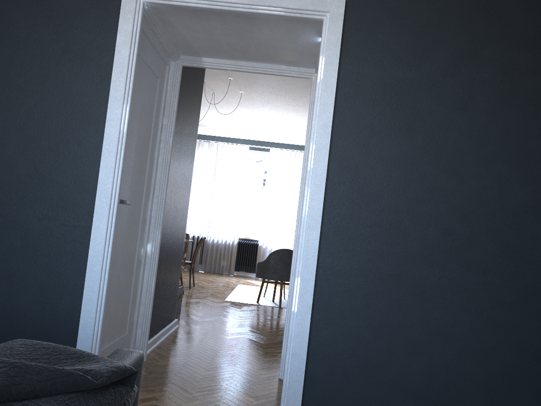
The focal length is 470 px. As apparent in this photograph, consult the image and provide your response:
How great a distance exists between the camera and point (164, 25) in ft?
9.59

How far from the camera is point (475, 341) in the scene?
2371 mm

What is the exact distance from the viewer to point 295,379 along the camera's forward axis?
2.36m

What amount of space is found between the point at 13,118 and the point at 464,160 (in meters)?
2.38

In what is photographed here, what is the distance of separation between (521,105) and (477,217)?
24.3 inches

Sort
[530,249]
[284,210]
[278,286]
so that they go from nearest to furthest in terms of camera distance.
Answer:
[530,249]
[278,286]
[284,210]

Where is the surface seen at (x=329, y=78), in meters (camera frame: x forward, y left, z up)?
(2.42, -0.30, 0.68)

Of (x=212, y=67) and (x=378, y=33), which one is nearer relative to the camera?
(x=378, y=33)

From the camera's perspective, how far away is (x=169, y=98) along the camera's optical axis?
3403 millimetres

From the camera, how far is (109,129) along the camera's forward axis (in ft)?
8.03

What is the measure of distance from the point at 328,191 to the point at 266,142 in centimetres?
789

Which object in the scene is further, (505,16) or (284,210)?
(284,210)

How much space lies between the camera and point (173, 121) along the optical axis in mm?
3434

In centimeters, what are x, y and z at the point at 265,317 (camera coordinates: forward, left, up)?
(554, 6, -127)

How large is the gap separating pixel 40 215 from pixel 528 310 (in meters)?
2.56

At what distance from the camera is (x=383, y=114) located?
2438mm

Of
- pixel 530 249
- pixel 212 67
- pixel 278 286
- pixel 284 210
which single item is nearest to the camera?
pixel 530 249

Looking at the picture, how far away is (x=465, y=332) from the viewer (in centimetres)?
237

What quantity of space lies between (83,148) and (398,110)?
5.47 feet

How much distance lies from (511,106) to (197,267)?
8187 mm

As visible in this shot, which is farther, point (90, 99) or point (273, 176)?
point (273, 176)

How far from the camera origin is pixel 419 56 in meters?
2.45

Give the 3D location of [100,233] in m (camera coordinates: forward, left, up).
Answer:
(2.42, 0.88, -0.12)
